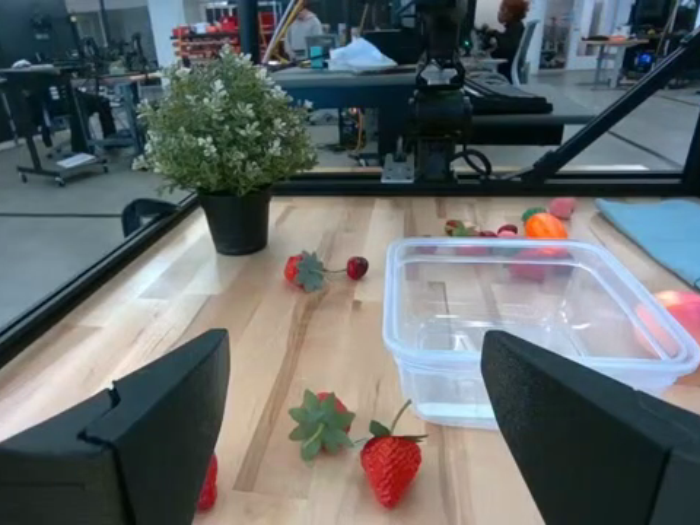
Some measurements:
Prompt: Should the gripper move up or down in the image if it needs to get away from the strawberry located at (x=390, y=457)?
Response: up

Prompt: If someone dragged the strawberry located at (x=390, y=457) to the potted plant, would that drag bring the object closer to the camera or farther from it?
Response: farther

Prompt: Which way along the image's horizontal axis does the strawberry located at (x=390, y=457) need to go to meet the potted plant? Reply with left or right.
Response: left

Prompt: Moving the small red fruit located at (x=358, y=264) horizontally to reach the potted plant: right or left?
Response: left

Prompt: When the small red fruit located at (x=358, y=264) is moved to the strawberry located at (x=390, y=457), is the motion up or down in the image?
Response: down

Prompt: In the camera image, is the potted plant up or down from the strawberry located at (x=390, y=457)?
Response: up

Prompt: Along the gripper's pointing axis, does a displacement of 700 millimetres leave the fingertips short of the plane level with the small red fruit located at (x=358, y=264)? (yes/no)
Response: no

